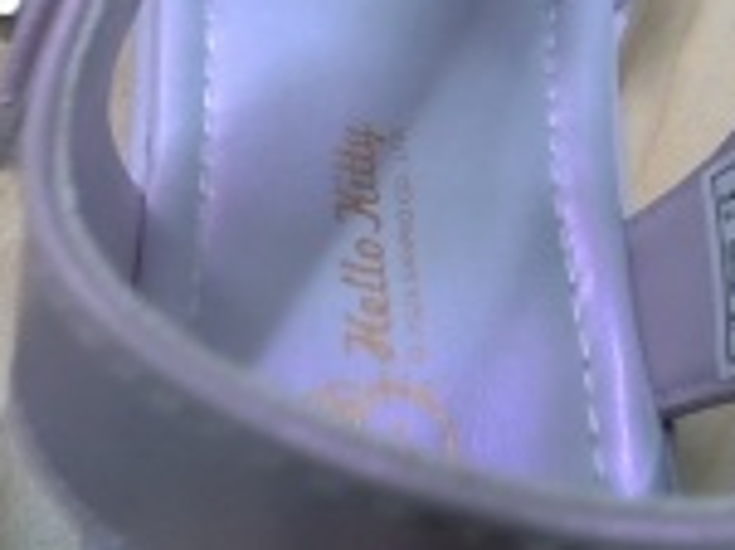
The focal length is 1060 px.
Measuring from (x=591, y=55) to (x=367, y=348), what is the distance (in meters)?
0.046

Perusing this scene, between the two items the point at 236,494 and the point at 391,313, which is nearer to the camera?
the point at 236,494

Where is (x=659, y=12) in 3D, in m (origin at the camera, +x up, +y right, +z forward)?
(0.035, 0.038, 0.147)

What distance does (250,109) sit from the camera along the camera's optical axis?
0.114 m

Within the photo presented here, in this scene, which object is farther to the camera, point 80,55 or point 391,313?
point 391,313

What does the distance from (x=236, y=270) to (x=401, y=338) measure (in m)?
0.017

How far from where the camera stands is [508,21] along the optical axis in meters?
0.124

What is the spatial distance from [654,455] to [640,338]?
0.012 metres

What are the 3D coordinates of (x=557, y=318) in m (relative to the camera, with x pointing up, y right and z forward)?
(-0.004, 0.018, 0.105)

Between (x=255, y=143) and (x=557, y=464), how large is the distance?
4.5 centimetres

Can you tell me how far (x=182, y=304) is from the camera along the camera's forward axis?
0.100 meters

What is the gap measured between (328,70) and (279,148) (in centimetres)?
1.2

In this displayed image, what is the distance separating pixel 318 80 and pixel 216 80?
0.037 ft

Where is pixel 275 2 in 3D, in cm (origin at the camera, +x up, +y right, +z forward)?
(3.1, -1.1, 12.2)

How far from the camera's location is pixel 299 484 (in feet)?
0.152

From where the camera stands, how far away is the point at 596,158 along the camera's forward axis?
116 mm

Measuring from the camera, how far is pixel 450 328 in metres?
0.102

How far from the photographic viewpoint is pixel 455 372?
100 millimetres

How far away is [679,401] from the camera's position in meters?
0.095

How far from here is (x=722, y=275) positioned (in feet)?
0.307
